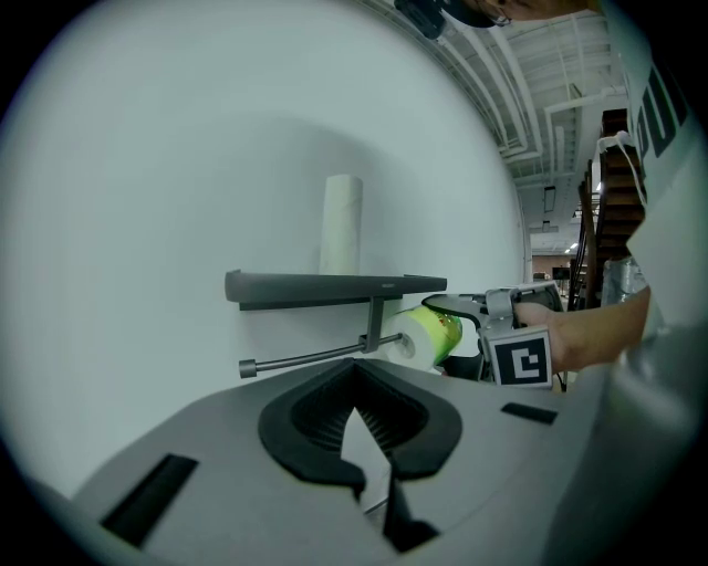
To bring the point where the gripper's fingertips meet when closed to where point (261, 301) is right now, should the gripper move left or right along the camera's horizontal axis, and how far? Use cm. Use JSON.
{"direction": "left", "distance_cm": 7.4}

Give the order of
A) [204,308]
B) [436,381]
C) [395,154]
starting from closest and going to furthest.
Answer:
[436,381] → [204,308] → [395,154]

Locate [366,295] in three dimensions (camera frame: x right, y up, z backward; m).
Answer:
(0.013, -0.013, -0.159)

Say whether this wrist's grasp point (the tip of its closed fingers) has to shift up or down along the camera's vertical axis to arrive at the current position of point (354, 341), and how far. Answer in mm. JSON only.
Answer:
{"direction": "down", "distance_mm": 45}

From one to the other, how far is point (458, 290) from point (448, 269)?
0.090m

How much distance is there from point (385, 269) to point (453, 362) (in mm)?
185

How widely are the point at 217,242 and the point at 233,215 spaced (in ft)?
0.125

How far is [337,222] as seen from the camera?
0.490 ft

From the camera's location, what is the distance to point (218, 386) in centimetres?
16.2

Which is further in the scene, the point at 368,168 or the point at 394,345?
the point at 368,168

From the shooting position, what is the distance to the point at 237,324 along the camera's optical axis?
17.7 centimetres

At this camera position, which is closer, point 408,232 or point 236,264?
point 236,264

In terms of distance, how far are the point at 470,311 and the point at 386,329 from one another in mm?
119

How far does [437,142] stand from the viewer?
0.371 meters

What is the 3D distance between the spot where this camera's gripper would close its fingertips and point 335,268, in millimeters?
83

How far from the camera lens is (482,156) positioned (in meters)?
0.586

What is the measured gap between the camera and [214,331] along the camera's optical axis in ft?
0.532

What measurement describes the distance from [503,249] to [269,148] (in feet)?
3.641

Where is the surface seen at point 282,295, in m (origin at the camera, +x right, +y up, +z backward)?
(-0.052, -0.010, -0.118)

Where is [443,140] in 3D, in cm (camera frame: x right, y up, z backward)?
(27.7, 43.8, -38.7)

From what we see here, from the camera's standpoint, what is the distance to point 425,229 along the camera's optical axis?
0.350 metres

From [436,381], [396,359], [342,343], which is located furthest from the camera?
[342,343]

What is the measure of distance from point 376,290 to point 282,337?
0.143 meters

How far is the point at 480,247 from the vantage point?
1.723 feet

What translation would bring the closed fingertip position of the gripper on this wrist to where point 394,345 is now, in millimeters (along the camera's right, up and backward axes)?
(51, -38, -118)

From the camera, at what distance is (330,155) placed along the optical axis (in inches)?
8.70
